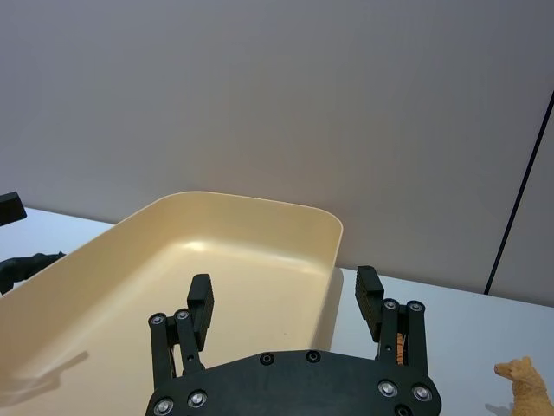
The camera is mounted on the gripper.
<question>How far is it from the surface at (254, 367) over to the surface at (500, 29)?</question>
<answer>35.6 centimetres</answer>
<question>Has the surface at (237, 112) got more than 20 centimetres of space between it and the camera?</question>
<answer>yes</answer>
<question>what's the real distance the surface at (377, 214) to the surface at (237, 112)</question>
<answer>21.0 centimetres</answer>
